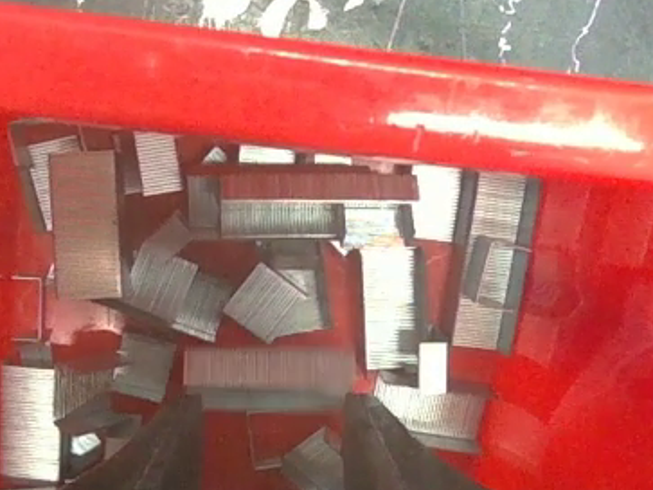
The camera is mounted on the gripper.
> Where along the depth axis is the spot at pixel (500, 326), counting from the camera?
Depth: 15.6 centimetres.
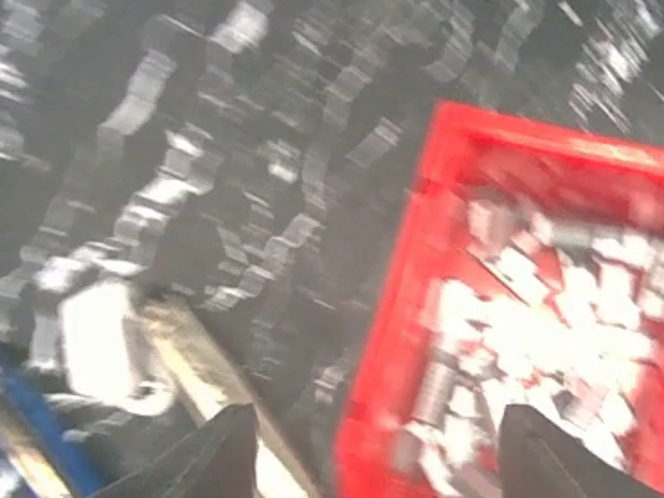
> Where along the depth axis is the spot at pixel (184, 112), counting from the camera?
Depth: 42.2 centimetres.
